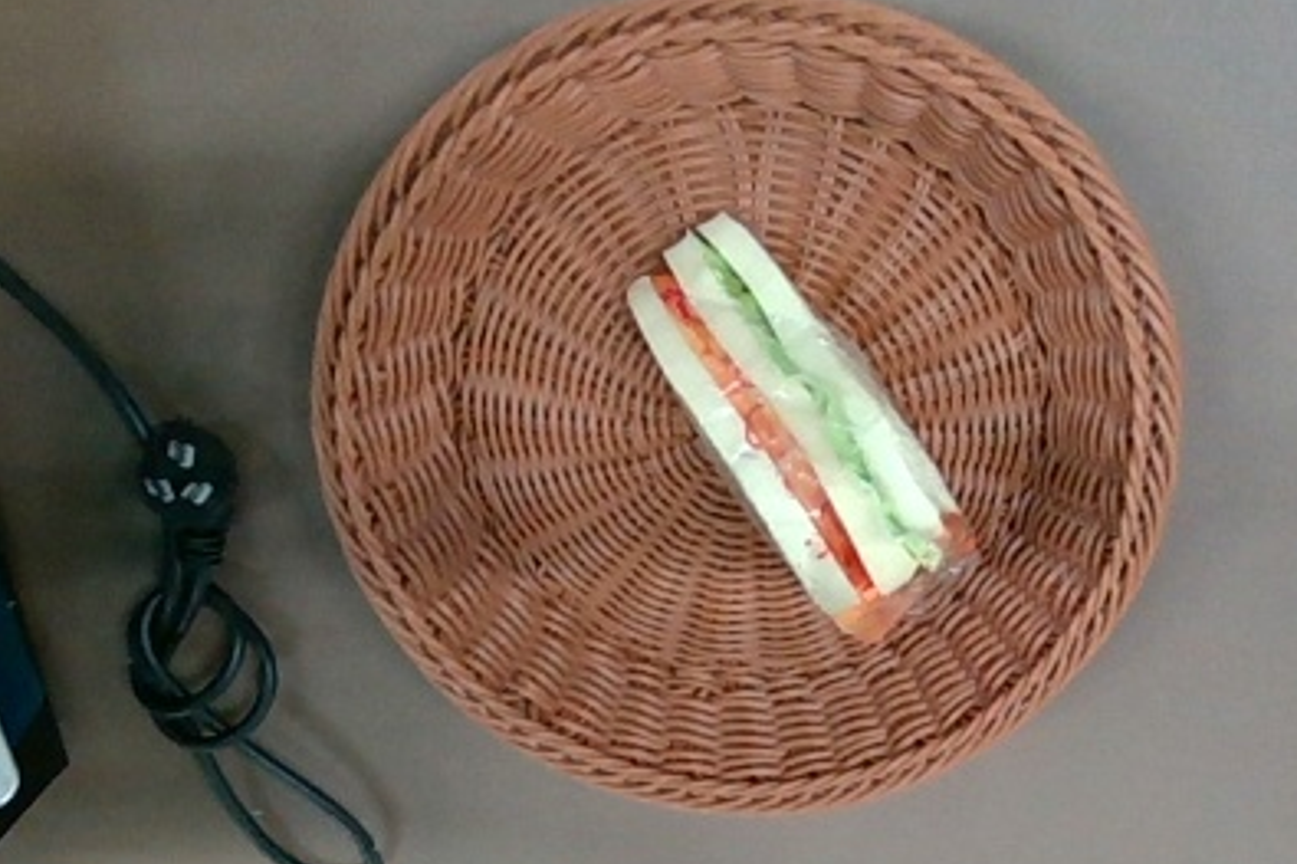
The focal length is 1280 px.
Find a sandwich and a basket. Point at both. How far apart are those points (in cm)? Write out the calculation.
Sandwich: pixel (842, 484), depth ≈ 37.9 cm
Basket: pixel (543, 527), depth ≈ 49.6 cm
Difference in the image plane ≈ 10.7 cm
Depth difference = 49.6 - 37.9 = 11.7 cm
Distance = √(difference in the image plane² + depth difference²) = √(10.7² + 11.7²) = 15.9 cm
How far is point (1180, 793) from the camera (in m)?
0.554
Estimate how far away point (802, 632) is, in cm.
50.9
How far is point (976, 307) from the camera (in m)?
0.447
